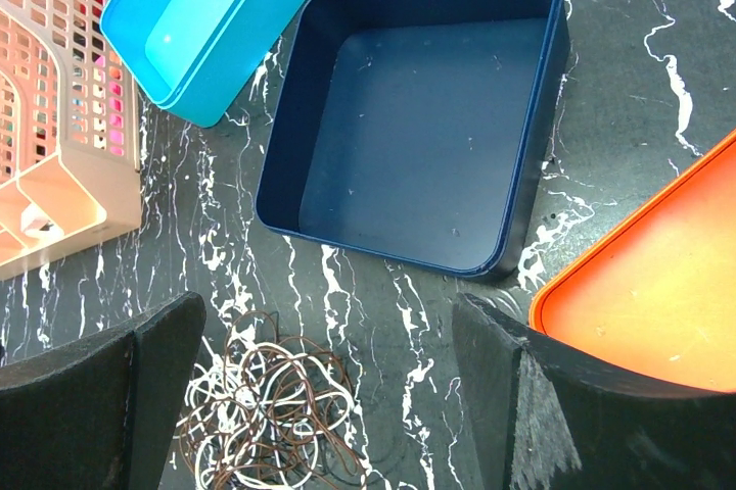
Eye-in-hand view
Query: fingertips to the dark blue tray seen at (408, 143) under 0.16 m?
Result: No
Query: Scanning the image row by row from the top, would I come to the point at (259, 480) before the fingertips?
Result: No
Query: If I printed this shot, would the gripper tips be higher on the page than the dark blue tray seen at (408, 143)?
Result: No
